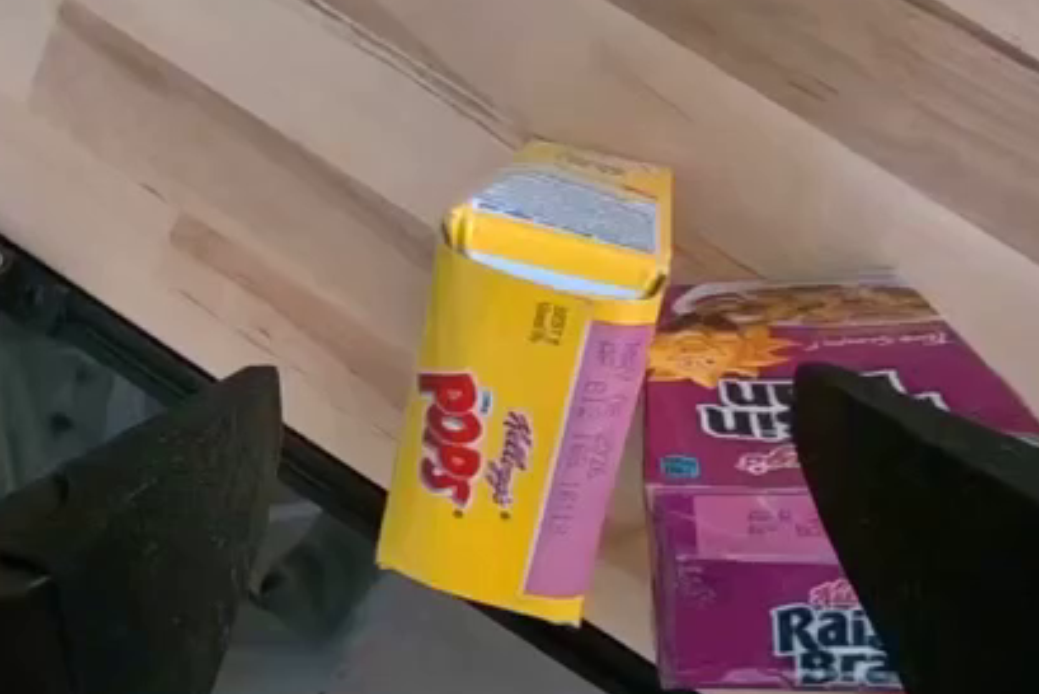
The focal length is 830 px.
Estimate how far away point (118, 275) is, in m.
0.31
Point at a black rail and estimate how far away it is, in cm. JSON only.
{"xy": [21, 280], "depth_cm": 31.0}
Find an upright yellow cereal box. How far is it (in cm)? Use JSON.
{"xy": [527, 408], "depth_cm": 14.0}
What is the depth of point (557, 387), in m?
0.14
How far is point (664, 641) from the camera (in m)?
0.15
